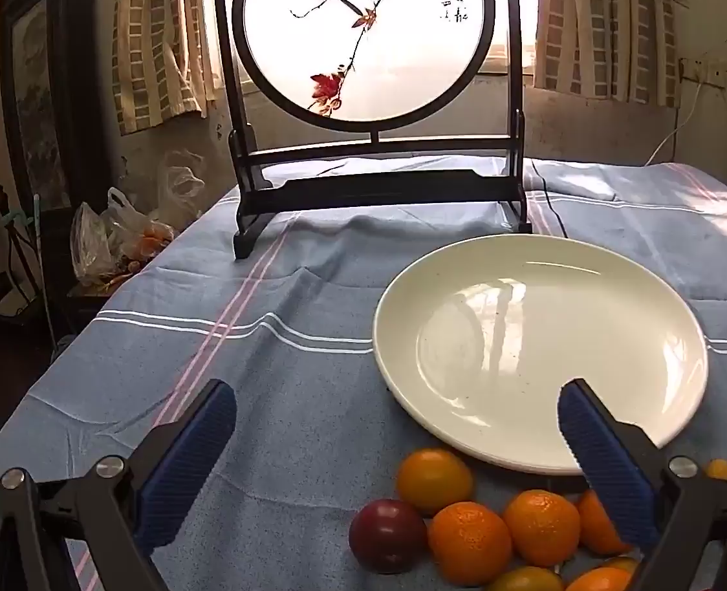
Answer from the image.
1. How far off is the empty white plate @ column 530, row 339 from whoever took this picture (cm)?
approximately 28.8 centimeters
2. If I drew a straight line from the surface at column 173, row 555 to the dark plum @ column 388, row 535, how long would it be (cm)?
approximately 12.8 centimeters
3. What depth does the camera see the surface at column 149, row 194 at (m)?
approximately 1.333 meters
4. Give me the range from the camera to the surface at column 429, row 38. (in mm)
approximately 376 millimeters
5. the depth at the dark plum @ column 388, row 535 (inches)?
approximately 6.3 inches
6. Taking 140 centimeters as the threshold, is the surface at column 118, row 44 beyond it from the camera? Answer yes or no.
no
